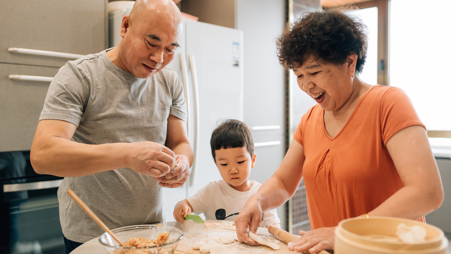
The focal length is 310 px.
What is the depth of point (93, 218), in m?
0.726
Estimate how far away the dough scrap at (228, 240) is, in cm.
93.3
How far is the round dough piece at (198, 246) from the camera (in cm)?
89.0
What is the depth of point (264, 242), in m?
0.885
